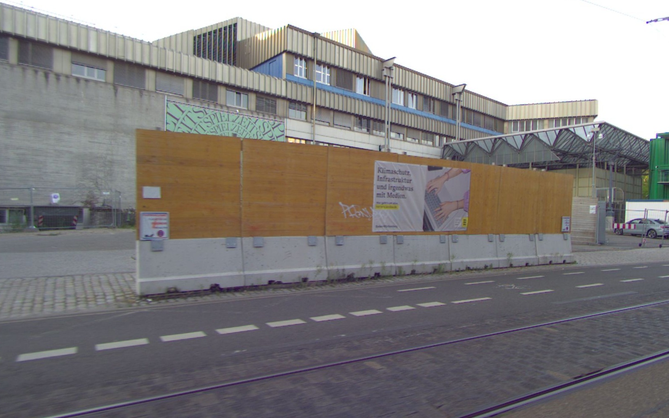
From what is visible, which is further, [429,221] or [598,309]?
[429,221]

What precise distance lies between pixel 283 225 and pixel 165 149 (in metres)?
2.85

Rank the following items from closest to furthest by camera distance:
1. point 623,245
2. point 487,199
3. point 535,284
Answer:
point 535,284 < point 487,199 < point 623,245

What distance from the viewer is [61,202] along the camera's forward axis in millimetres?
20246

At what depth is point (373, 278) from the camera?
10.1 m

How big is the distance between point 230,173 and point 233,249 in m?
1.52

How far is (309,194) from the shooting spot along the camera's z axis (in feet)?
31.0

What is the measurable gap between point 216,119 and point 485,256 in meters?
23.1

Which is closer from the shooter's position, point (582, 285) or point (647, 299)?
point (647, 299)

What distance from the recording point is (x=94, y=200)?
25.1m

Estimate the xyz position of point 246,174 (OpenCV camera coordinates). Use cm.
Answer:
(-184, -70, 874)

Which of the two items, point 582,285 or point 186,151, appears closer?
point 186,151

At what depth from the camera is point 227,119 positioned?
100 feet

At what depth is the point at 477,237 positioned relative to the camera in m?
12.4

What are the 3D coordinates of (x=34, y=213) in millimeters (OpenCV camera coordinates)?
(-14124, 185, 19444)

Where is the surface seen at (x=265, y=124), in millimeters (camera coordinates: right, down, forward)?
(-5431, -6319, 32584)

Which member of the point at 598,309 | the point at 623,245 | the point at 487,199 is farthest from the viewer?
the point at 623,245

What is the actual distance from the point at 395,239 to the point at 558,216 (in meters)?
7.29

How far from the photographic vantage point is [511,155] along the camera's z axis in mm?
40382

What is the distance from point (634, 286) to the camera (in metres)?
9.15

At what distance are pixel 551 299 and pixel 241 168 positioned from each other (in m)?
6.43

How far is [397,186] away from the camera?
10695mm

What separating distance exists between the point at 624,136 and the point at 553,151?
7194 millimetres
